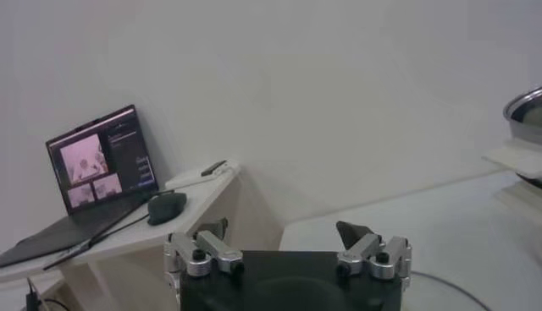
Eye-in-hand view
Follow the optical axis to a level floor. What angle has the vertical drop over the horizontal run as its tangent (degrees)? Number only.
13
